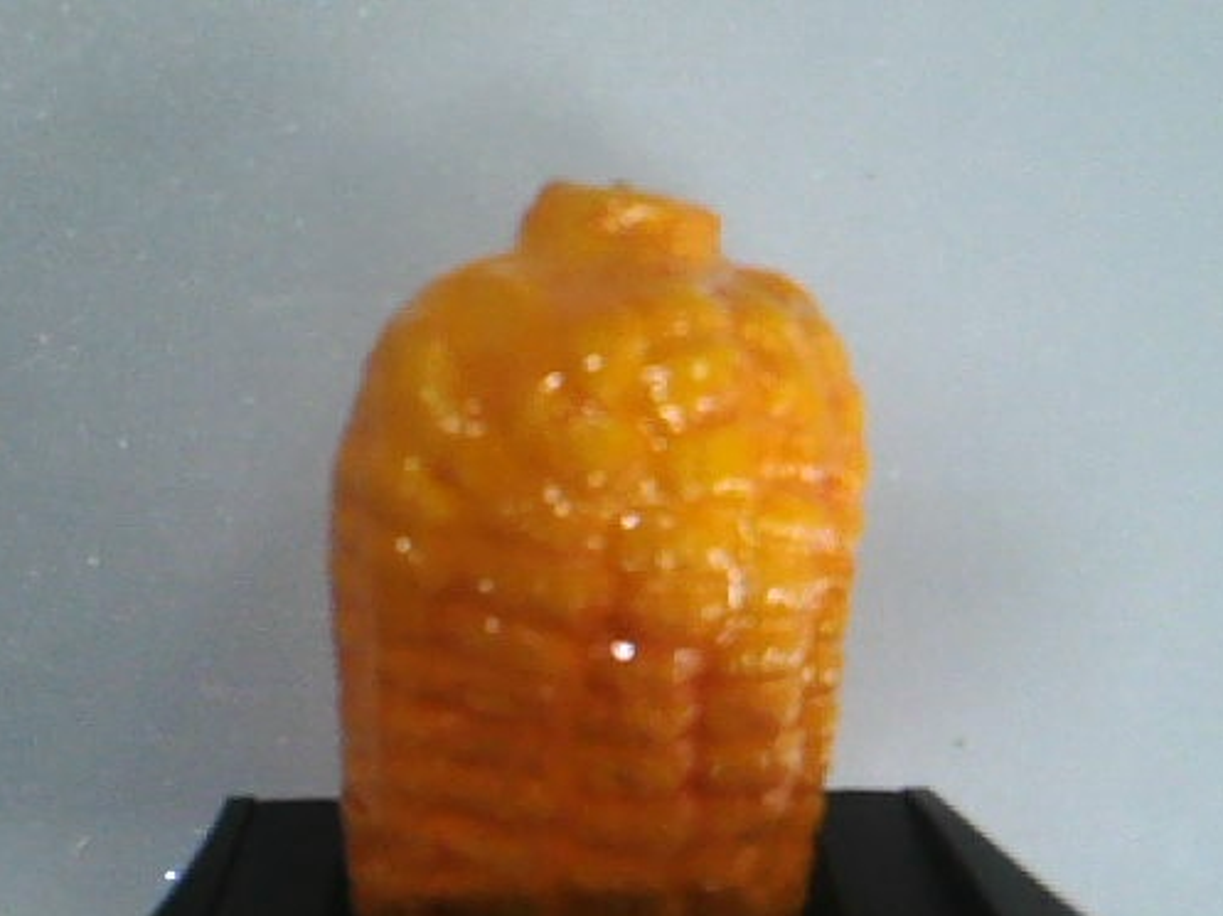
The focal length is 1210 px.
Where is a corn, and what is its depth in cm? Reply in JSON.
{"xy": [599, 483], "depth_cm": 8.4}
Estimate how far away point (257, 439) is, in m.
0.128
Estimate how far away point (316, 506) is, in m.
0.130
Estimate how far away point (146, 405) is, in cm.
12.7
